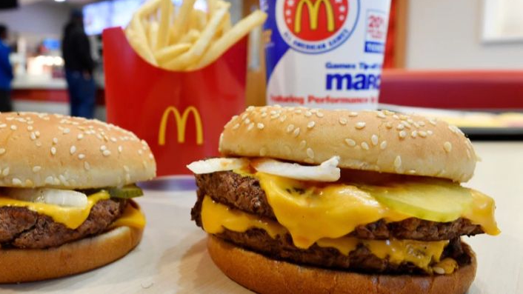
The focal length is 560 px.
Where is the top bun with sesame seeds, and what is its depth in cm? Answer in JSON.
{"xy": [352, 140], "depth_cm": 22.1}
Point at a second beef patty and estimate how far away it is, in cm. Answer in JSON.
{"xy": [13, 224], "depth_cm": 23.9}
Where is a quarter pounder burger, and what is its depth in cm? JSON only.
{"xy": [30, 198], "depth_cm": 25.1}
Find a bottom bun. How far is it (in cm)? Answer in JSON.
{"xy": [24, 258], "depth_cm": 23.8}
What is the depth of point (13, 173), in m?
0.246
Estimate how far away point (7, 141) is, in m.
0.253
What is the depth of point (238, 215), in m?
0.241
